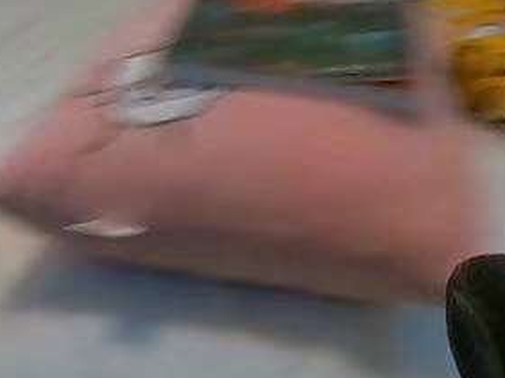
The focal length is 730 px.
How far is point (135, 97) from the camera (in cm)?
43.6
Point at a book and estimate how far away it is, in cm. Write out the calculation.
Location: (308, 24)
Opposite edges: (192, 9), (409, 34)
Apparent size = sqrt((409 - 192)**2 + (34 - 9)**2) = 218 px
Real size ~ 14.7 cm
Distance = focal length * real size / apparent size = 730 * 14.7 / 218 = 49.2 cm
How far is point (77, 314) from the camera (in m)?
0.448
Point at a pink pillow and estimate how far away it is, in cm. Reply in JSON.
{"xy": [285, 190], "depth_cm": 37.9}
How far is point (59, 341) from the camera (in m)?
0.436
